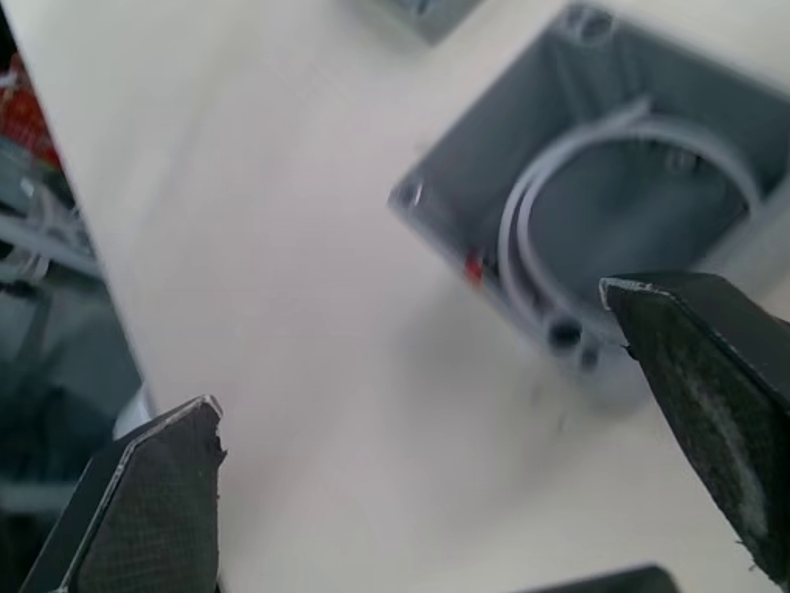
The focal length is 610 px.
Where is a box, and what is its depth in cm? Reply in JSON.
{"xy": [637, 193], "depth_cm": 16.1}
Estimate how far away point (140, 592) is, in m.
0.072
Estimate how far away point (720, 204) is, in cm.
15.2
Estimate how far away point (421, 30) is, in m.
0.240
